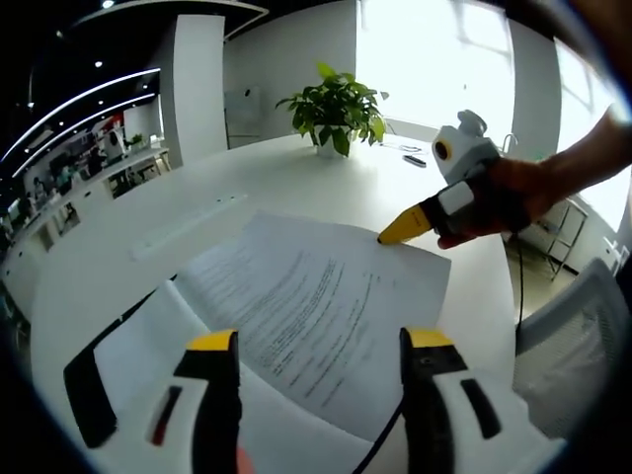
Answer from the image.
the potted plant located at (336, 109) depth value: 0.605 metres
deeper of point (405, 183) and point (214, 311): Point (405, 183)
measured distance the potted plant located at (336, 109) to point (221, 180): 0.438 metres
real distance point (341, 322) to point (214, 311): 0.136 metres
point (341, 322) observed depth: 0.195 metres
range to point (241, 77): 2.451 metres
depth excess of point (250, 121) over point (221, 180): 2.226 metres
